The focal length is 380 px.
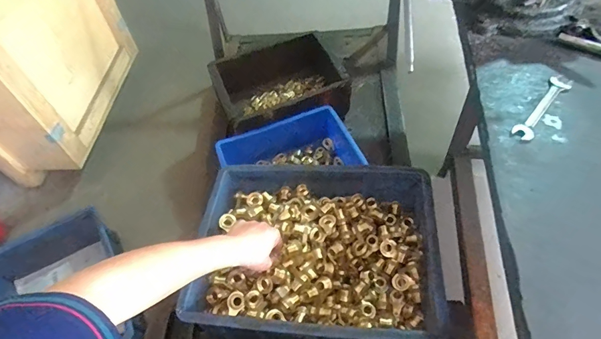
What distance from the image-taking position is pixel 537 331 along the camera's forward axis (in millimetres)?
375

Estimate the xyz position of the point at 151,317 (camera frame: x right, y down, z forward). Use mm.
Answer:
(-333, 331, 844)

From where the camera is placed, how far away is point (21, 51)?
1012mm

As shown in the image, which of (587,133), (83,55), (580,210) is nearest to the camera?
(580,210)

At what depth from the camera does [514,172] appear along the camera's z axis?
0.479 metres

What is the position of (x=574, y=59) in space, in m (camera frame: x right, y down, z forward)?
(0.424, -0.170, 0.584)

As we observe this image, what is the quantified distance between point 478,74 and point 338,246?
1.210 feet

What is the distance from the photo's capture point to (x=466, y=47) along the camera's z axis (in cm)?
65.9

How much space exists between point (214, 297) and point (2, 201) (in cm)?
108.6

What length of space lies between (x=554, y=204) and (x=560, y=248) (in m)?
0.056

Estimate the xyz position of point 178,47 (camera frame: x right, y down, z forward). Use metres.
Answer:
(-0.518, -0.515, 1.601)

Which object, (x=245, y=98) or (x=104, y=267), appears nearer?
(x=104, y=267)

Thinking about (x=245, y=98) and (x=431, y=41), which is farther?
(x=431, y=41)

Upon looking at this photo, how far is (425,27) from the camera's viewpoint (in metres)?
1.476

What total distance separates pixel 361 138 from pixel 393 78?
0.240 metres

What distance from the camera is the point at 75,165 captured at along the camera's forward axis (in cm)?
119.0

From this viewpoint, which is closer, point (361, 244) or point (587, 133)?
point (587, 133)

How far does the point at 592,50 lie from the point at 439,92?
101.6 centimetres

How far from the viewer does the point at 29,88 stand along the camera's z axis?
1.016m

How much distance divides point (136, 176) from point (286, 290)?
908 millimetres

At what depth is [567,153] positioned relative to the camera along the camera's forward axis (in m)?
0.488

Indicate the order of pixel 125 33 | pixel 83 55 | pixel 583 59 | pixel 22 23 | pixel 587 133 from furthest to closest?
1. pixel 125 33
2. pixel 83 55
3. pixel 22 23
4. pixel 583 59
5. pixel 587 133

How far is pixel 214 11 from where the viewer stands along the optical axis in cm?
126.8
